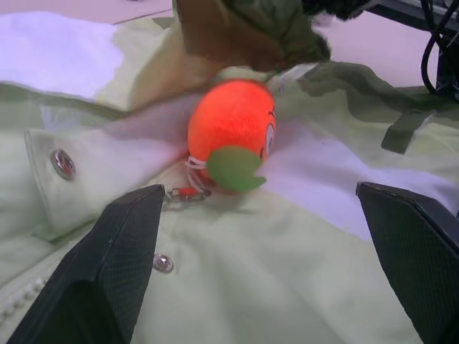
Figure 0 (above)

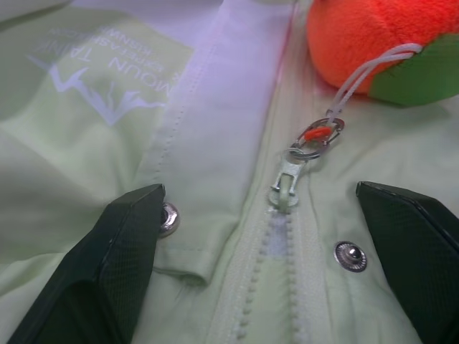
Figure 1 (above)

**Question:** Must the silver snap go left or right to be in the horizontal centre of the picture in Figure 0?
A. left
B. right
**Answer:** B.

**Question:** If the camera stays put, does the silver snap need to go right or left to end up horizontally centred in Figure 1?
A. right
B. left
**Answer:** B.

